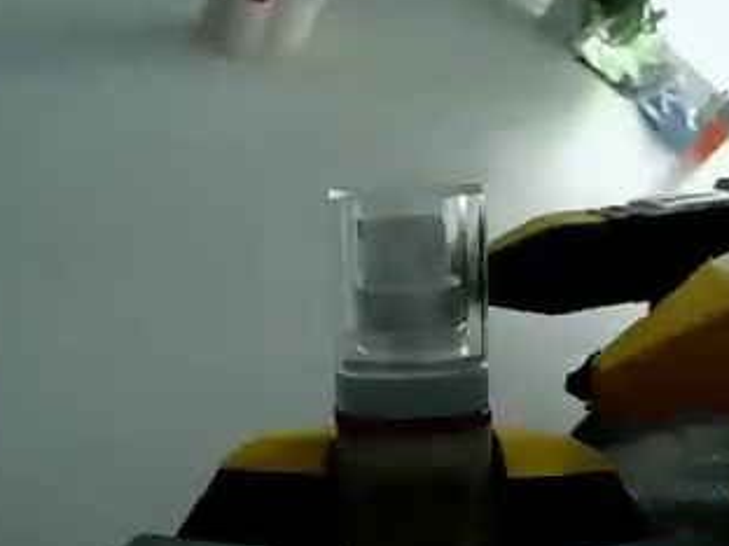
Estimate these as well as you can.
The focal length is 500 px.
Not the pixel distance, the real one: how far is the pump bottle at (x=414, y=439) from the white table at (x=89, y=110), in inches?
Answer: Estimated: 9.6 in.
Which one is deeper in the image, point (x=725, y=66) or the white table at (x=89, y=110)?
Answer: Point (x=725, y=66) lies farther out.
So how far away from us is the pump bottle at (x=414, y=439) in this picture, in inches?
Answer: About 3.3 in.
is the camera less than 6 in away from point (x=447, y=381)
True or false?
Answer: True.
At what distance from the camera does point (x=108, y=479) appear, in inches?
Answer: Point (x=108, y=479) sits about 5.4 in away.
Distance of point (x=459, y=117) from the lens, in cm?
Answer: Somewhere near 42.1 cm.
